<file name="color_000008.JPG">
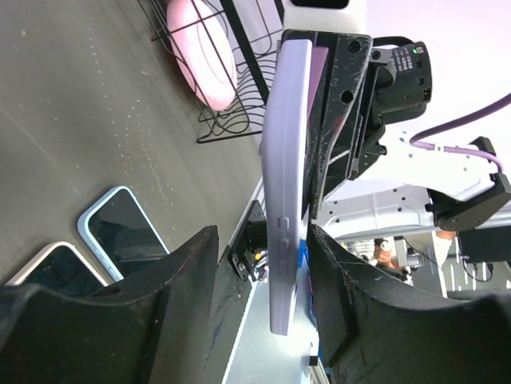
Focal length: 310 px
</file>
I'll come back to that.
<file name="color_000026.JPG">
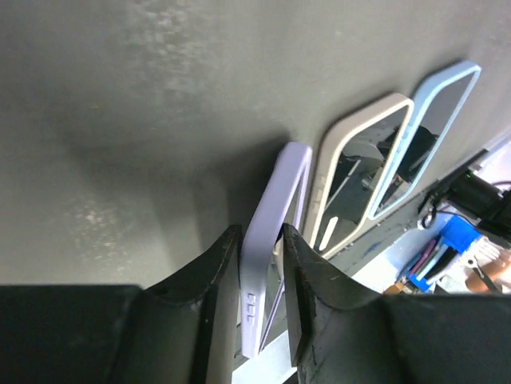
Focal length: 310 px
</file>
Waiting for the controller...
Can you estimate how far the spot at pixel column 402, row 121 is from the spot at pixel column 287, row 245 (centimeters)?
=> roughly 14.3 cm
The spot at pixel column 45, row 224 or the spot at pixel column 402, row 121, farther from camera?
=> It's the spot at pixel column 402, row 121.
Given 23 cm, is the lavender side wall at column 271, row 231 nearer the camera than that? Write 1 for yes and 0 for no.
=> 1
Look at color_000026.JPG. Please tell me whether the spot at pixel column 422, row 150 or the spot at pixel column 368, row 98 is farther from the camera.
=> The farther one is the spot at pixel column 422, row 150.
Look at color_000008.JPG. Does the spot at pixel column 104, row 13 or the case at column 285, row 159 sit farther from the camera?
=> My answer is the spot at pixel column 104, row 13.
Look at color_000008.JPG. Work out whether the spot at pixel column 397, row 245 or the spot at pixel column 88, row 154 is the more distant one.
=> It would be the spot at pixel column 397, row 245.
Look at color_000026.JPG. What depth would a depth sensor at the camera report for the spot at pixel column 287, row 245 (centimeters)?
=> The spot at pixel column 287, row 245 sits about 11.5 cm away.
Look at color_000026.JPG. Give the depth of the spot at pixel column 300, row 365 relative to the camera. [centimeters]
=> Maybe 7.0 cm.
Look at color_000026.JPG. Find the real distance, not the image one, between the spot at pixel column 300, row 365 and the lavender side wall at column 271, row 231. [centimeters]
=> 5.4 cm
